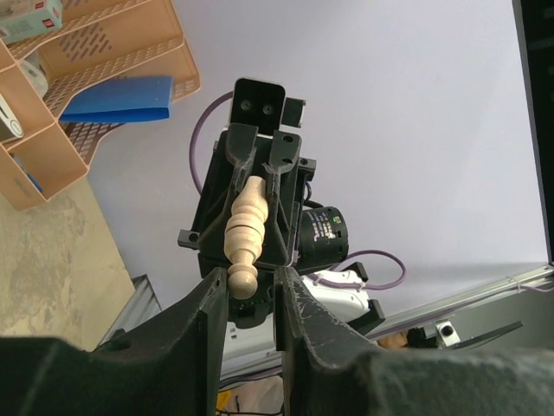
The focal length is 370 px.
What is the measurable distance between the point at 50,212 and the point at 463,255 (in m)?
0.87

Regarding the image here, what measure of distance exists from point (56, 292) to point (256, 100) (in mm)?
436

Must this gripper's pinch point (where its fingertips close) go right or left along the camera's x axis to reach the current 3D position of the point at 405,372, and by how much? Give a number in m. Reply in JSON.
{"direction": "right", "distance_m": 0.019}

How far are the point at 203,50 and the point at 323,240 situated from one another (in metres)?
0.56

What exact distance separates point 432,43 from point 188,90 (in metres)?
0.51

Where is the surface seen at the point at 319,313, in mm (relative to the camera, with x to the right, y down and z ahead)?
(11, 27, 95)

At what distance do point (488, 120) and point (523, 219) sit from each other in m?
0.26

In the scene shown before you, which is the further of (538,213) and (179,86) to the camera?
(538,213)

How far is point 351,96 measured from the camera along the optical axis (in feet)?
2.57

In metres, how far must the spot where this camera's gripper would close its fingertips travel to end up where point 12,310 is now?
0.44

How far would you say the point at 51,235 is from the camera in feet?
1.85

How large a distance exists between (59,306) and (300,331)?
0.56m

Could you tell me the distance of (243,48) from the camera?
2.457 feet

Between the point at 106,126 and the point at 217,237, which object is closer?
the point at 217,237

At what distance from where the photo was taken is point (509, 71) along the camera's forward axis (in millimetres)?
788

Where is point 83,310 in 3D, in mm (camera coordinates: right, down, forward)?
(-306, 162, 582)

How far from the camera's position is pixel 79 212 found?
0.66m

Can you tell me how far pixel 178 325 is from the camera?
0.09 m

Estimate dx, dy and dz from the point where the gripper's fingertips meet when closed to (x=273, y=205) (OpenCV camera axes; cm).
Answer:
(0.6, -2.7, 3.3)

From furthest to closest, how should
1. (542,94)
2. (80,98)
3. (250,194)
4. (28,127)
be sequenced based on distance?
(542,94) → (80,98) → (28,127) → (250,194)

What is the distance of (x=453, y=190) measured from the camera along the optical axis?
2.780 feet

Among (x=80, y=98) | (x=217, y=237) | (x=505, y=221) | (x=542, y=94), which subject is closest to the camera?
(x=217, y=237)

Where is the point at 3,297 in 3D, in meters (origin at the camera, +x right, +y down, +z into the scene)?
(-0.325, 0.107, 0.436)

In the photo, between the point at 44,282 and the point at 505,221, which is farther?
the point at 505,221

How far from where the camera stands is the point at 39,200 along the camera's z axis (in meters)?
0.50

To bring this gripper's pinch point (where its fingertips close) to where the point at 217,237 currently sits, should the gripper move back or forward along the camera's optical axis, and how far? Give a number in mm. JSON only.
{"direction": "forward", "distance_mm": 70}

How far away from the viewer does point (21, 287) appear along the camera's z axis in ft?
1.54
